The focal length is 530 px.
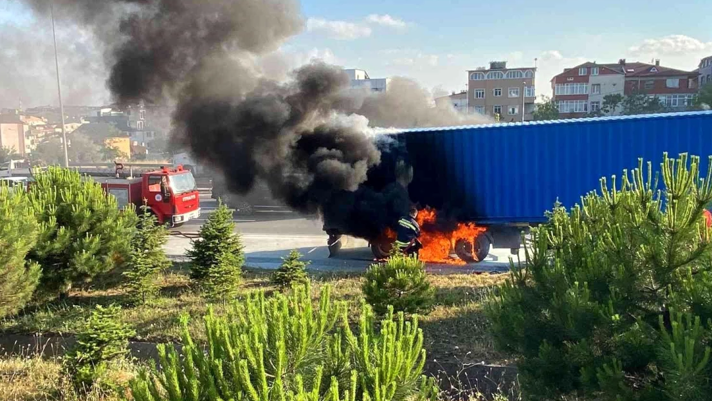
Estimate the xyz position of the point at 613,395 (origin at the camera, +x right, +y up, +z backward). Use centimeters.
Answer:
(155, -117, -323)

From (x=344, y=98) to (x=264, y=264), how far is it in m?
5.33

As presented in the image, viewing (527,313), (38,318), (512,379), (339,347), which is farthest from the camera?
(38,318)

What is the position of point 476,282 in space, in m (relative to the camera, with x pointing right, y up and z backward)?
(2.37, -1.61, -10.48)

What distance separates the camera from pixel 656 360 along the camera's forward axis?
10.5 ft

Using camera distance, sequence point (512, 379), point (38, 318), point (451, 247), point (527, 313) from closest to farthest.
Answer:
point (527, 313) → point (512, 379) → point (38, 318) → point (451, 247)

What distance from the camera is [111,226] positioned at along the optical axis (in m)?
9.36

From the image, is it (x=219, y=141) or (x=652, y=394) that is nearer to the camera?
(x=652, y=394)

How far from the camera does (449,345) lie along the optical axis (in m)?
7.15

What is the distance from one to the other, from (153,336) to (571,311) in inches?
247

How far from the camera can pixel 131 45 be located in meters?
15.0

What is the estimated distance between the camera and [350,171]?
491 inches

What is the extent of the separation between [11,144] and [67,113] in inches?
413

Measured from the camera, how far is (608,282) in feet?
11.5

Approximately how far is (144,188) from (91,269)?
338 inches

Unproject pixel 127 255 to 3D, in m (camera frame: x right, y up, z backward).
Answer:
(-4.13, -0.99, -9.53)

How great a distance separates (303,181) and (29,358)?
7.26 metres

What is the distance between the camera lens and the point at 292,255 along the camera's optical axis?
9900mm

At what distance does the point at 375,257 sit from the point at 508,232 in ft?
10.8

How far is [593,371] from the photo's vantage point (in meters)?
3.39

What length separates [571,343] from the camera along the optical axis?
11.8ft

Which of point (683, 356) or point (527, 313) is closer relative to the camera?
point (683, 356)

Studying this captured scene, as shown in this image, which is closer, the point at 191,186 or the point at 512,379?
the point at 512,379
